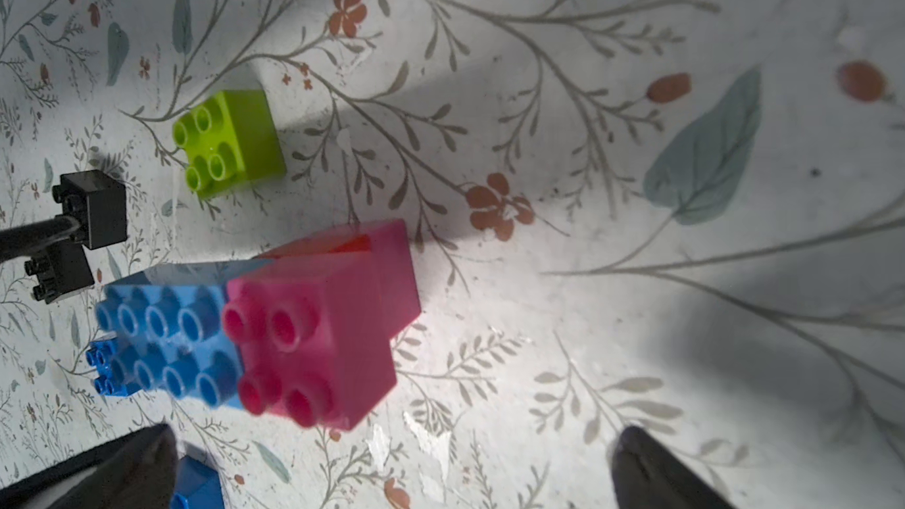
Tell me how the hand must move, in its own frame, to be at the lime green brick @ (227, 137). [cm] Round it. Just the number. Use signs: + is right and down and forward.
-6, -3, +9
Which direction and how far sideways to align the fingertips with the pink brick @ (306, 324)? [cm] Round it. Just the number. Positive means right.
-2
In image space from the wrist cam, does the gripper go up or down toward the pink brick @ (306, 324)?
up
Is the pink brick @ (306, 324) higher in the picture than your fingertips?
yes
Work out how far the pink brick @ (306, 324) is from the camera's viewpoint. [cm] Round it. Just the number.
9
